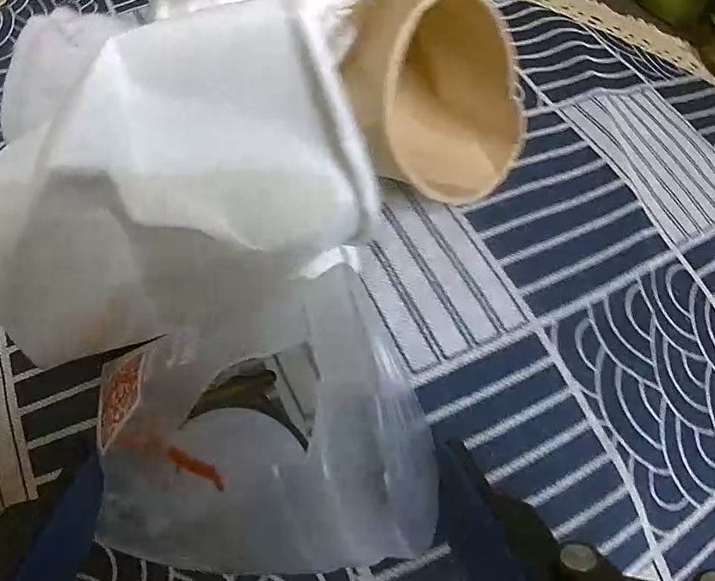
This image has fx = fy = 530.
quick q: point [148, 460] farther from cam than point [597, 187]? No.
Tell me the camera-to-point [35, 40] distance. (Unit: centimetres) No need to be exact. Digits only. 13
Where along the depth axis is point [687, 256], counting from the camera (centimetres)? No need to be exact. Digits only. 17
